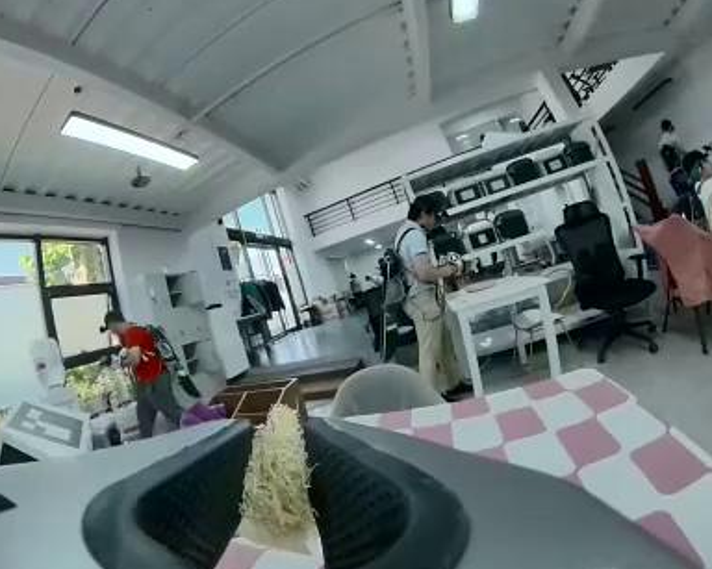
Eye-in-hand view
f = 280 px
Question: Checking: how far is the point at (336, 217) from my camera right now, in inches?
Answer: 203.8 in.

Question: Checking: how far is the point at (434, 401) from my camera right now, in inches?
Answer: 30.9 in.

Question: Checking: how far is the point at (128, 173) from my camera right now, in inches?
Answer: 87.5 in.

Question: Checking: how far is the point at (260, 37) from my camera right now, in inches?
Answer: 59.8 in.

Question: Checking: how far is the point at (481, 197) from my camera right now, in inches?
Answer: 98.4 in.

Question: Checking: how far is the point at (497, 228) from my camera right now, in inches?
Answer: 98.2 in.

